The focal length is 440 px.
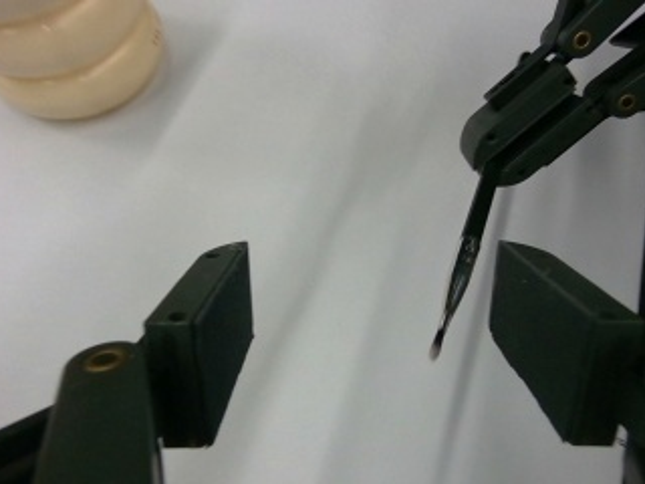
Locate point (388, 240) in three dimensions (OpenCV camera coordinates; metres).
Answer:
(0.035, -0.001, 0.230)

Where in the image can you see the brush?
(468, 243)

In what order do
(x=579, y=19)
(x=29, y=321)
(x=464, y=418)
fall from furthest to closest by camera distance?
1. (x=29, y=321)
2. (x=464, y=418)
3. (x=579, y=19)

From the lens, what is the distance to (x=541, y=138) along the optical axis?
13.8cm

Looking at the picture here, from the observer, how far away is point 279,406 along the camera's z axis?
19.8 centimetres

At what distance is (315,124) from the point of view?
0.26 meters

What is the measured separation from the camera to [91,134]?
0.26m

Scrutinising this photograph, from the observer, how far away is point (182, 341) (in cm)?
7.1

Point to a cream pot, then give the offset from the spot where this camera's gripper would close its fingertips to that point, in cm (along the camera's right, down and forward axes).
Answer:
(63, 51), offset (-13.9, -10.0, 10.3)

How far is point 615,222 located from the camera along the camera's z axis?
232mm

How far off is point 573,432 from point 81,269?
0.23 m

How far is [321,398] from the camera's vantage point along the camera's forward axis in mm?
199

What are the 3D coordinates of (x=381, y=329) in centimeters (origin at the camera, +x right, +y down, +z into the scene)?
(2.9, 4.3, 21.1)

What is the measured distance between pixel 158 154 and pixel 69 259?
74 mm

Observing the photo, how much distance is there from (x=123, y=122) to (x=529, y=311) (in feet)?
0.83

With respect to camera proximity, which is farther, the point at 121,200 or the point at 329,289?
the point at 121,200

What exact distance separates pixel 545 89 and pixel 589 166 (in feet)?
0.47

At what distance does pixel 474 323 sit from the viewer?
0.21 metres

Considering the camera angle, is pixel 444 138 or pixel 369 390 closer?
pixel 369 390
